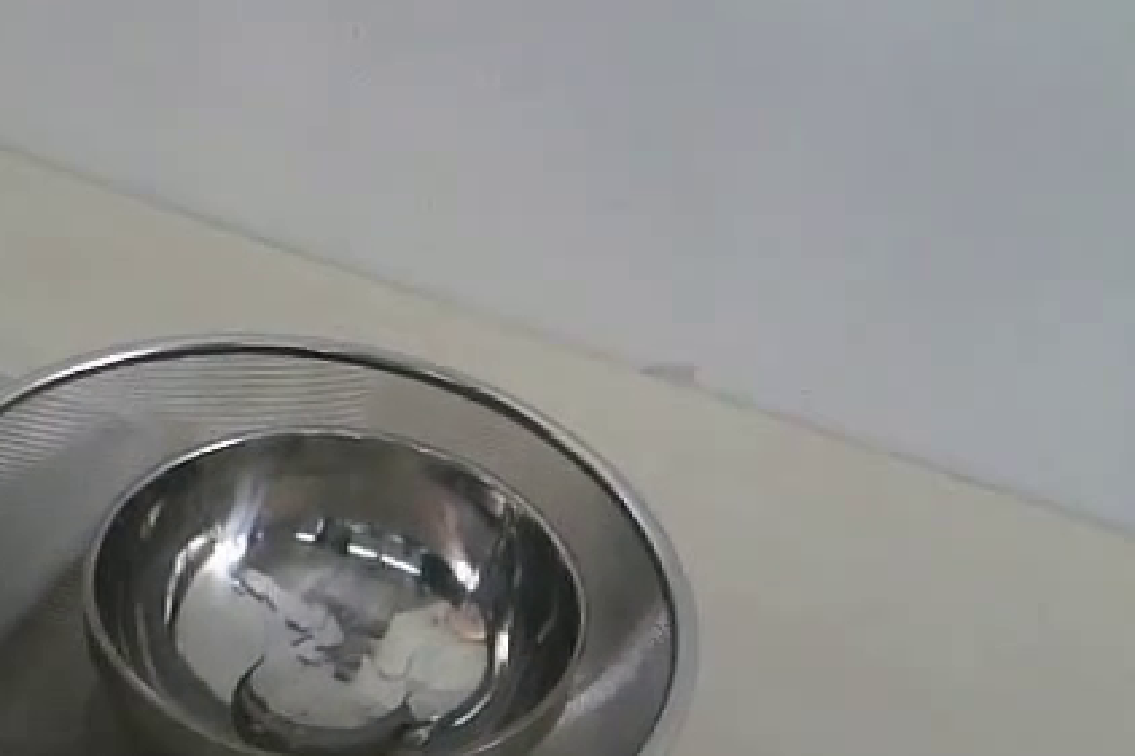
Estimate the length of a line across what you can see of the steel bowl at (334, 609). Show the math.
Real size: about 14.1 cm
Opposite edges: (86, 623), (581, 633)
Size in the image = sqrt((581 - 86)^2 + (633 - 623)^2) = 495 px
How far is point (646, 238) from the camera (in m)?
0.572
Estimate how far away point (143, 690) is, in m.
0.337
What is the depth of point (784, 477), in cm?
57.3
